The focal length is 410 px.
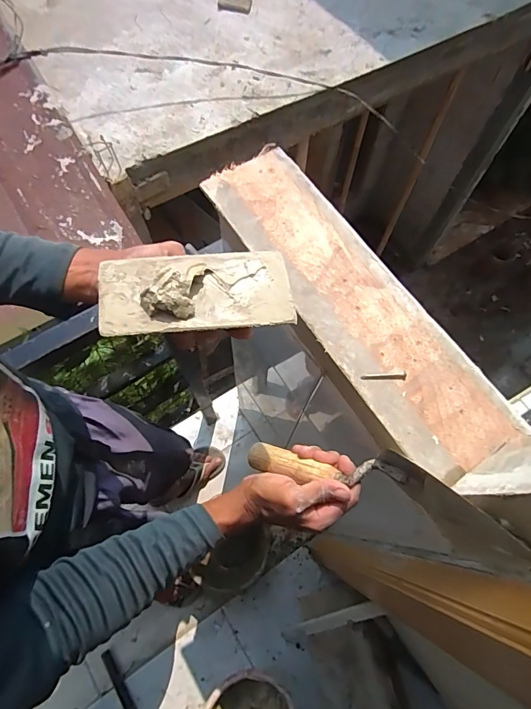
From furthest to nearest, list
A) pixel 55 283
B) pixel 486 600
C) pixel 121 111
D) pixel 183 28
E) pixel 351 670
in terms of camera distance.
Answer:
pixel 183 28, pixel 121 111, pixel 351 670, pixel 55 283, pixel 486 600

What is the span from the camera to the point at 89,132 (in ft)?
6.01

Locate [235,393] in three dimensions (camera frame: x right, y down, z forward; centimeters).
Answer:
(-10.8, 14.0, 147.6)

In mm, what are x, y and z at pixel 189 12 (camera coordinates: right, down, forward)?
(-402, -1803, 2188)

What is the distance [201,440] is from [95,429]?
81.7cm

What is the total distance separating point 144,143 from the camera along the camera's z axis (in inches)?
71.56

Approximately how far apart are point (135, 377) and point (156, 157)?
1.32 metres

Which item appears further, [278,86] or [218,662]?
[278,86]

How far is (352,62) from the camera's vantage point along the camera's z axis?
78.19 inches

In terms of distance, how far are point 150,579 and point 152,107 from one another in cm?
200.8

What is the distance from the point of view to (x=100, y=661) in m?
1.19

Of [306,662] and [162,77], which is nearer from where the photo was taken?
[306,662]

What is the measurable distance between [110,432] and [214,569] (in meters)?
0.79

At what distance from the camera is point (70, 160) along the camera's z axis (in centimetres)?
155.9

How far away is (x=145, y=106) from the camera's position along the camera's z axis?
186.2 centimetres

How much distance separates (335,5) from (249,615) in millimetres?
2855

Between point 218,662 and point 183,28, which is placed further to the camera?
point 183,28

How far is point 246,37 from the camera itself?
2060 mm

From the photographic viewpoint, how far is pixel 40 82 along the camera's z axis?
1.65 m

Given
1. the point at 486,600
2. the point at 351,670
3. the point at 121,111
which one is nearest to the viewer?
the point at 486,600

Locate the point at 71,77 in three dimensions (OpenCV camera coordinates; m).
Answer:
(-0.905, -1.289, 1.934)

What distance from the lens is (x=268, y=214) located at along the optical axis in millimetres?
540

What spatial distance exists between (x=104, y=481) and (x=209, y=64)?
2.04m
